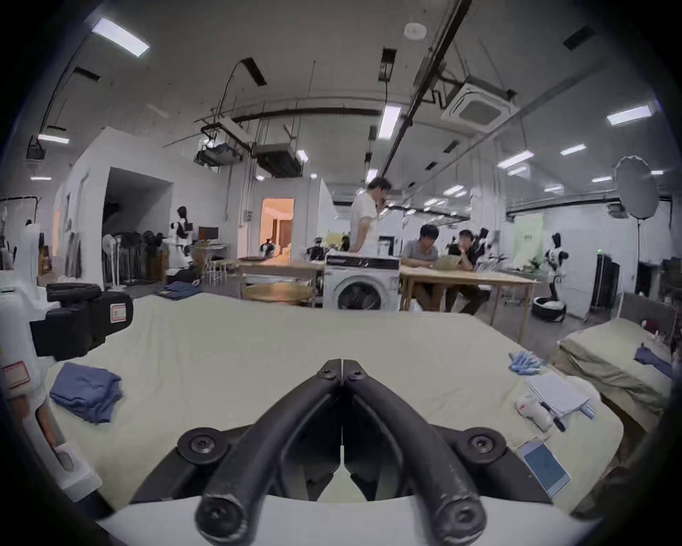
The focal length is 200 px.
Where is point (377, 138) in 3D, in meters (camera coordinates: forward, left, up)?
(6.741, -1.445, 5.276)

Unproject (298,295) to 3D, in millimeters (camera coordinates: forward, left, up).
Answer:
(1819, 393, -210)

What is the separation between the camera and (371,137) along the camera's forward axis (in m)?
6.689

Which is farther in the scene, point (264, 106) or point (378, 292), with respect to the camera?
point (264, 106)

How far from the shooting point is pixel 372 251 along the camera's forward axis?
2019 mm

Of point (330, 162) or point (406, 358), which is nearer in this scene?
point (406, 358)

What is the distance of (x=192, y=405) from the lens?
295mm

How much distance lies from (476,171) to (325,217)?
5.835 meters

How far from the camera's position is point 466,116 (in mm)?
2219

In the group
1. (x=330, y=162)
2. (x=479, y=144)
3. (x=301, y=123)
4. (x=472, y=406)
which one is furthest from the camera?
(x=330, y=162)

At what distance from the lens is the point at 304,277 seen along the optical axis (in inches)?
66.57

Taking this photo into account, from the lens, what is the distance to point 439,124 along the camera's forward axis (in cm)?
499.8

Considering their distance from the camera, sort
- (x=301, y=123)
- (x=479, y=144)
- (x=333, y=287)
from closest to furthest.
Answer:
(x=333, y=287)
(x=479, y=144)
(x=301, y=123)

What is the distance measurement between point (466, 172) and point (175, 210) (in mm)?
10020

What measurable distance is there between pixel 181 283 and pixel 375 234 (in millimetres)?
1770

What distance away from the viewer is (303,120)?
5671 mm

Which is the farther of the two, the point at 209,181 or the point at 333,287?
the point at 209,181

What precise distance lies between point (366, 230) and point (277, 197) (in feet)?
17.243

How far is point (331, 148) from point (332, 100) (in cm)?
353.6

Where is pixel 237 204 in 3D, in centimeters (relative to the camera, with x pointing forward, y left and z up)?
(552.3, 321.6, 212.6)

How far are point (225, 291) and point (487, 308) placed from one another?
488.4cm

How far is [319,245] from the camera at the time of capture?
3.019 meters

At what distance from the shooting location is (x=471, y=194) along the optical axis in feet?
18.925
